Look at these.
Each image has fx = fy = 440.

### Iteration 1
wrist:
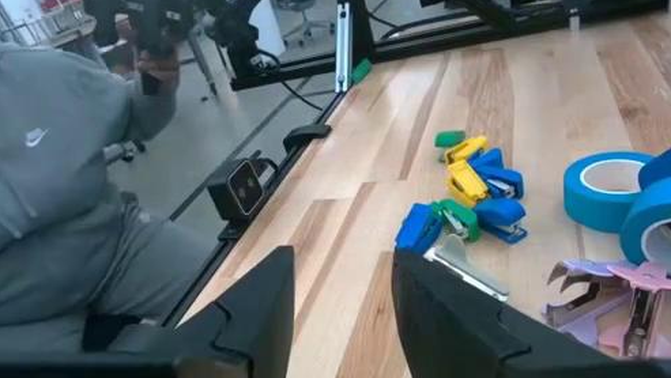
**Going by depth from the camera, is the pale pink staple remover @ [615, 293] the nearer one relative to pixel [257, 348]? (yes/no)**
No

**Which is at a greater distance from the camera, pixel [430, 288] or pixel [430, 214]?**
Pixel [430, 214]

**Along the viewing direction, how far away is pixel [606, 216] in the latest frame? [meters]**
Approximately 0.293m

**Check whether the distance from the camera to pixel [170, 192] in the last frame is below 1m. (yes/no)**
No


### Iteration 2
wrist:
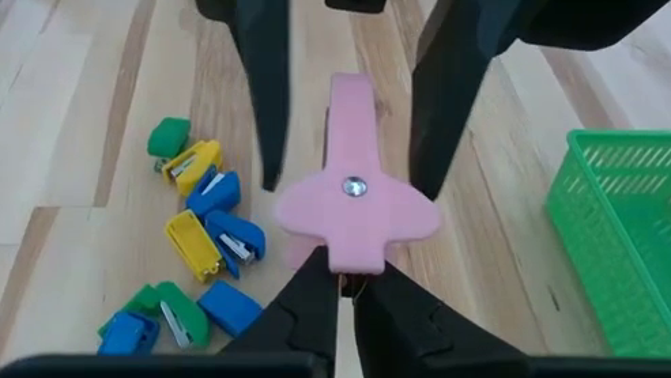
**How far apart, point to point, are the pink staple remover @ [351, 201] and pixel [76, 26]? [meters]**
Approximately 0.377m


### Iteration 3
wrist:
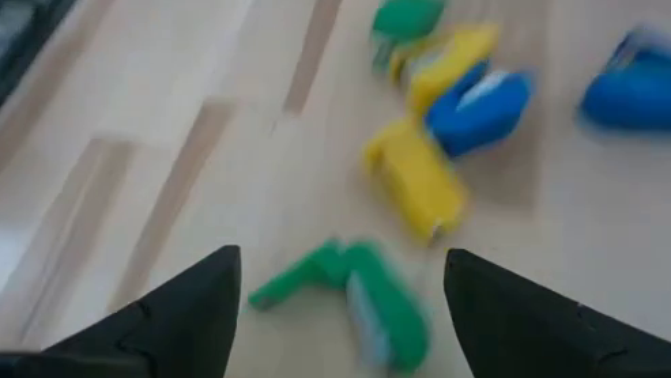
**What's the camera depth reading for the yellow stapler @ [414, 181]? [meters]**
Approximately 0.141m

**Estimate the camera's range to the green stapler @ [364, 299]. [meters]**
Approximately 0.129m

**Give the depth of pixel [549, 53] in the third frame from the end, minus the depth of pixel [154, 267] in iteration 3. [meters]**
0.431m

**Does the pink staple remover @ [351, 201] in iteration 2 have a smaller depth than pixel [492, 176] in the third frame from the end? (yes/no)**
Yes


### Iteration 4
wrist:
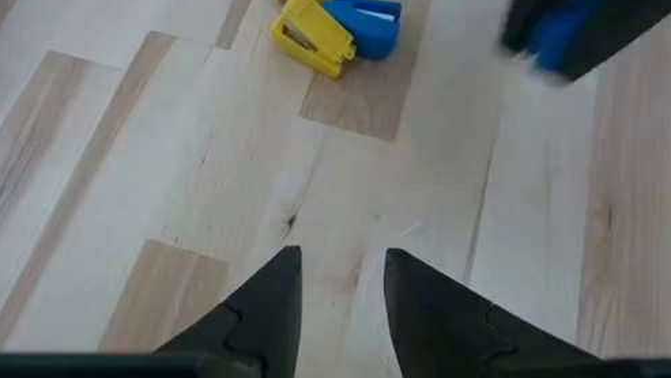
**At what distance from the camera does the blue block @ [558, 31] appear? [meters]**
Approximately 0.140m

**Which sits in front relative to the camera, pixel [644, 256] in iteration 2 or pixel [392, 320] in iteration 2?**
Pixel [392, 320] in iteration 2

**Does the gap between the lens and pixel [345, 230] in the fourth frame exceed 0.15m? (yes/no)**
Yes


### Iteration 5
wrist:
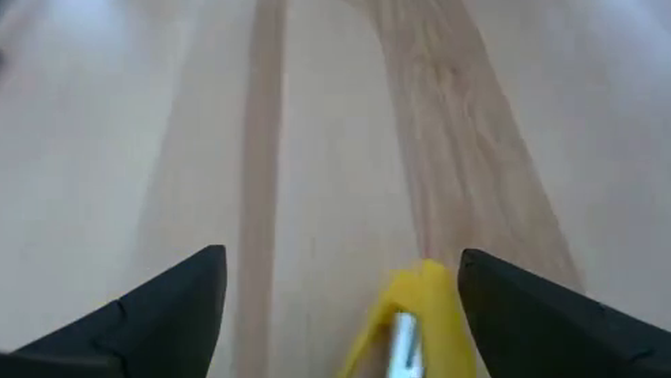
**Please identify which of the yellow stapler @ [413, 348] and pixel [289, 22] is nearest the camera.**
The yellow stapler @ [413, 348]

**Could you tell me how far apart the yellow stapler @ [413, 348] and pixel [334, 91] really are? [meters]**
Approximately 0.110m

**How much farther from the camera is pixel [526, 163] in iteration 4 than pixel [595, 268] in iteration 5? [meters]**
0.069m

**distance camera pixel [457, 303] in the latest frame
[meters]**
Approximately 0.111m

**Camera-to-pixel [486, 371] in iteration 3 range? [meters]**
Approximately 0.090m

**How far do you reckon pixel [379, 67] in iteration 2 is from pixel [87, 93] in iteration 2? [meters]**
Approximately 0.232m

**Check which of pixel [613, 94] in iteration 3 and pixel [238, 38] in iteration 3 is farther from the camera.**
Pixel [238, 38] in iteration 3

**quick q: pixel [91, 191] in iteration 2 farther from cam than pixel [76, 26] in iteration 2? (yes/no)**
No

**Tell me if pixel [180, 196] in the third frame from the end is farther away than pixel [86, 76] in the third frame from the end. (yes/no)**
No

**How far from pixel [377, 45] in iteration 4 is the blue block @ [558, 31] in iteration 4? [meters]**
Approximately 0.088m

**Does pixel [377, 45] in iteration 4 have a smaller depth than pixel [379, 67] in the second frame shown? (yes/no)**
Yes

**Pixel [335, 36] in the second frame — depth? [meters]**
Approximately 0.397m

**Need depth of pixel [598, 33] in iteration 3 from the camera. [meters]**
Approximately 0.188m

